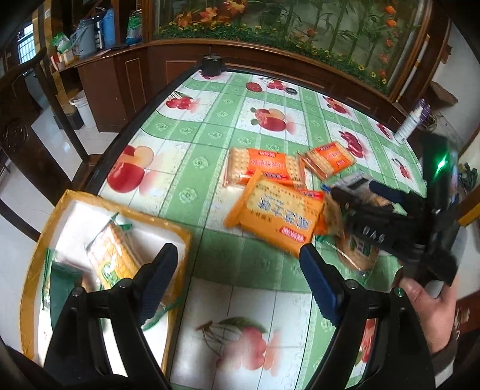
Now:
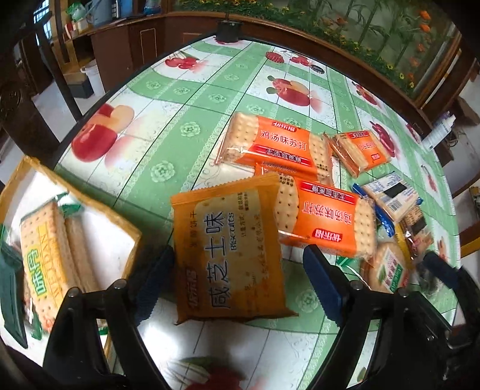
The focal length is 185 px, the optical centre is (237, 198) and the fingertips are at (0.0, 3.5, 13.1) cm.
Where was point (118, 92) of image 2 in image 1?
[135, 135]
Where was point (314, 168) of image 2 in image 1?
[291, 181]
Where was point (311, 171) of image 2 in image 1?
[289, 183]
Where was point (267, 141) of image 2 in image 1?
[256, 166]
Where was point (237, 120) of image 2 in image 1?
[234, 154]
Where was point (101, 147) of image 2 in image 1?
[133, 180]
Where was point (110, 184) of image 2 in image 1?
[149, 207]
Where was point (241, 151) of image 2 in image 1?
[240, 176]
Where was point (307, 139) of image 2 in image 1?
[284, 160]
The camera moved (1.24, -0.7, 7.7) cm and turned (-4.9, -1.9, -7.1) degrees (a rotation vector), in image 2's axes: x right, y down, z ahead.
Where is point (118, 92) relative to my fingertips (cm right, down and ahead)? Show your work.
Match in image 1: (135, 135)
Lens distortion: too large to triangulate
Depth ≈ 17.3 cm
Right of the camera ≈ -15.6 cm
Down from the camera ≈ -13.7 cm
Offset = (right, down, depth) - fingertips = (-15.6, -13.7, 17.3) - (0.0, 3.5, 13.1) = (-15.6, -17.2, 4.2) cm
Would the fingertips close on that exact spot? no
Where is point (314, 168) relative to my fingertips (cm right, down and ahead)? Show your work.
Match in image 1: (291, 181)
Lens distortion: too large to triangulate
Depth ≈ 15.6 cm
Right of the camera ≈ 6.9 cm
Down from the camera ≈ -2.7 cm
Offset = (right, down, depth) - fingertips = (6.9, -2.7, 15.6) - (0.0, 3.5, 13.1) = (6.9, -6.2, 2.5) cm
Would the fingertips close on that exact spot? no
